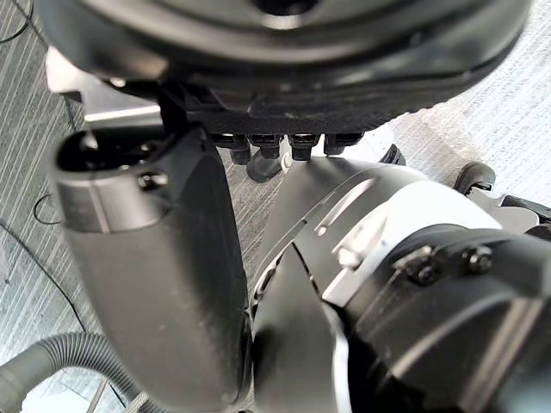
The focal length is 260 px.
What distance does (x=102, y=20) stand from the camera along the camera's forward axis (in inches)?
1.55

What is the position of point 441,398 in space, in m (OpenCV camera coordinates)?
(0.030, 0.036, 0.049)

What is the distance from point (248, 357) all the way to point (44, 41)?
797 mm

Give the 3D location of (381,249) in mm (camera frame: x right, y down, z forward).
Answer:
(29, 11, 74)

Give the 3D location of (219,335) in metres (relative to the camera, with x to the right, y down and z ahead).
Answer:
(-0.015, 0.030, 0.062)

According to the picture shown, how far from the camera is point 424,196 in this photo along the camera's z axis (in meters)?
0.082

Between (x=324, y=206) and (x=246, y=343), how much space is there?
0.060m

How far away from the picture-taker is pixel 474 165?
540 millimetres

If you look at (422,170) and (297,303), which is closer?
(297,303)

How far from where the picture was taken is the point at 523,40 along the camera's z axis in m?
0.482

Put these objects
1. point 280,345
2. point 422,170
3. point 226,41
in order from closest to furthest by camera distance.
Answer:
point 226,41
point 280,345
point 422,170

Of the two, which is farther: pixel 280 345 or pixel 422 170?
pixel 422 170

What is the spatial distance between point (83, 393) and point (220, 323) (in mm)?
1222

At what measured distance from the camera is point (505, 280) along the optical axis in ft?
0.181

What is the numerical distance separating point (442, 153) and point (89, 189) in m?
0.639

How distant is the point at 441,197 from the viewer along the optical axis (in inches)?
3.39

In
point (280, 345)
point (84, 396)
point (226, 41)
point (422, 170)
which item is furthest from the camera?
point (84, 396)

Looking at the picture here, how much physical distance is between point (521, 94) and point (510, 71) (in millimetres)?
50

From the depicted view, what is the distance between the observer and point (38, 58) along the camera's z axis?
21.78 inches

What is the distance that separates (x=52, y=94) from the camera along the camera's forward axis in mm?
575

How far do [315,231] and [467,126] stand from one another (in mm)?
596

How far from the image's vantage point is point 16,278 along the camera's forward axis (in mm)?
744
